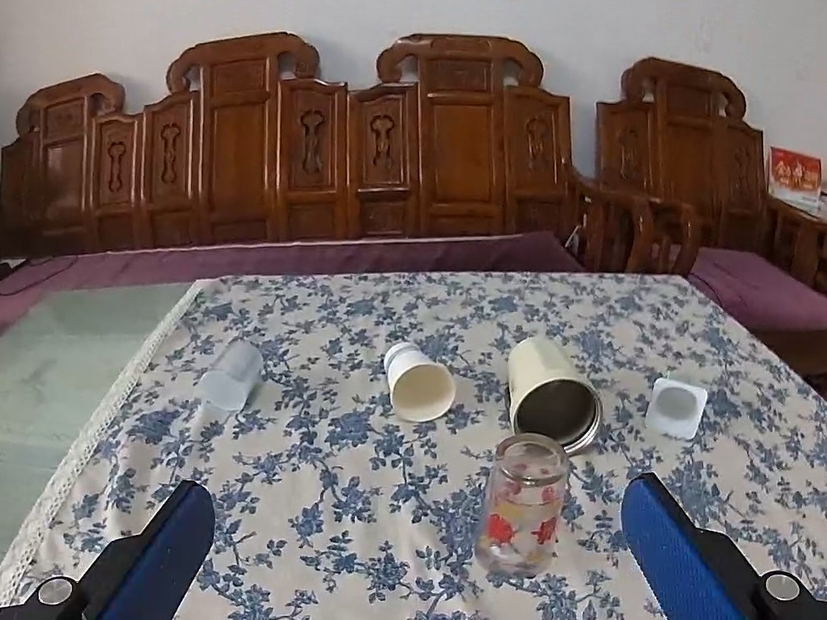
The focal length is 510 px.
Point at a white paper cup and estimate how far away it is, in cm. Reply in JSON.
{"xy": [422, 390], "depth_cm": 54.4}
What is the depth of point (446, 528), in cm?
41.4
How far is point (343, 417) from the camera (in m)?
0.56
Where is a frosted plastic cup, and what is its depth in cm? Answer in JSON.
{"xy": [224, 387], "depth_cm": 54.5}
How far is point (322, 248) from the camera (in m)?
1.43
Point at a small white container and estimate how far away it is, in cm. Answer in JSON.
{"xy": [674, 413], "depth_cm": 51.8}
